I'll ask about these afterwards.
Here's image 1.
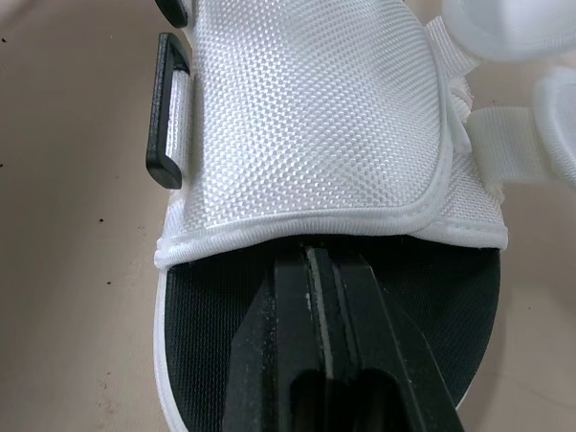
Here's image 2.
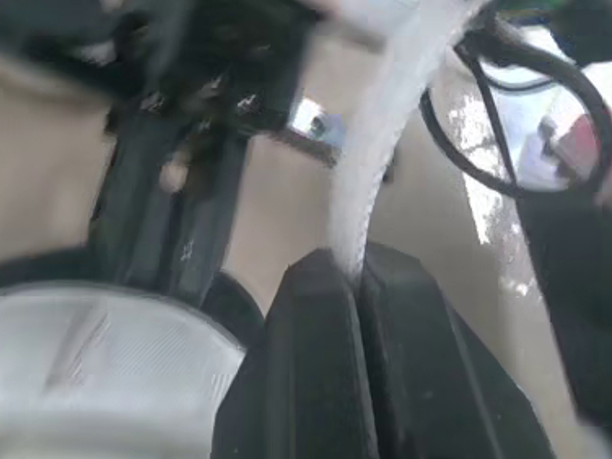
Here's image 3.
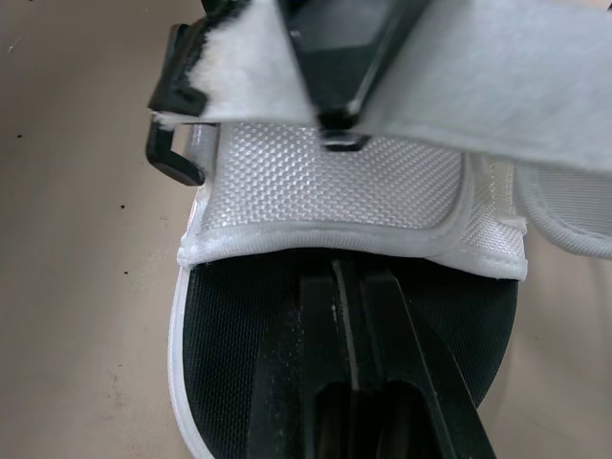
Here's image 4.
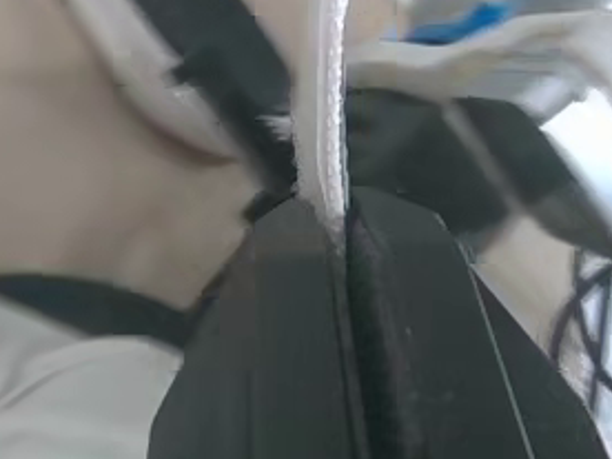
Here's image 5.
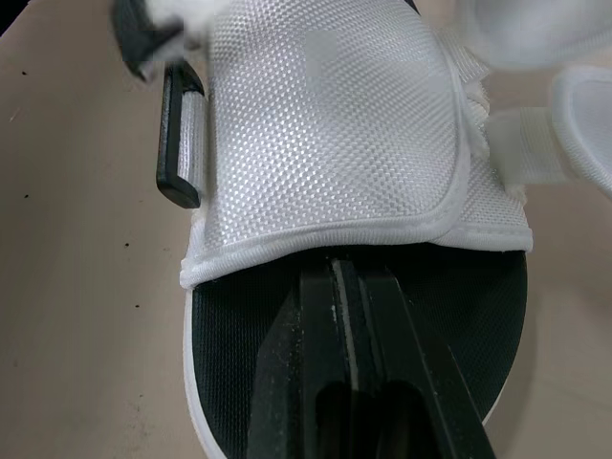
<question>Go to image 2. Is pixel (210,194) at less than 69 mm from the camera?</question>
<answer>no</answer>
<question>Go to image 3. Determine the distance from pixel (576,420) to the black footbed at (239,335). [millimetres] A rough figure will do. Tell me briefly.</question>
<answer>~125 mm</answer>
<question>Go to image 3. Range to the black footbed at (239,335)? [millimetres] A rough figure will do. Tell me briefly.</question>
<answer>The depth is 90 mm.</answer>
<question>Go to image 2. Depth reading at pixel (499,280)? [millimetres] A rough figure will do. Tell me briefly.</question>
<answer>Estimated at 291 mm.</answer>
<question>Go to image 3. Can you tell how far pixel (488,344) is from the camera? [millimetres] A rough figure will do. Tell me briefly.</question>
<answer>Roughly 110 mm.</answer>
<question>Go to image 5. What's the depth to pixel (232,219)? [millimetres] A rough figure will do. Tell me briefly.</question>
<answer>I'd say 84 mm.</answer>
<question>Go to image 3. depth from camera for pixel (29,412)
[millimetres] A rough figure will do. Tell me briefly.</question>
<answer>It's about 93 mm away.</answer>
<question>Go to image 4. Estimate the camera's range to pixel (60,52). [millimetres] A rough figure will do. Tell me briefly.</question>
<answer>Depth: 313 mm.</answer>
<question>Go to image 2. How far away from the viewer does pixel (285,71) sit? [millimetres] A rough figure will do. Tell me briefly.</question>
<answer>Approximately 159 mm.</answer>
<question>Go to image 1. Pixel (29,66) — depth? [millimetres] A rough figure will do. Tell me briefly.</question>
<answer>Around 158 mm.</answer>
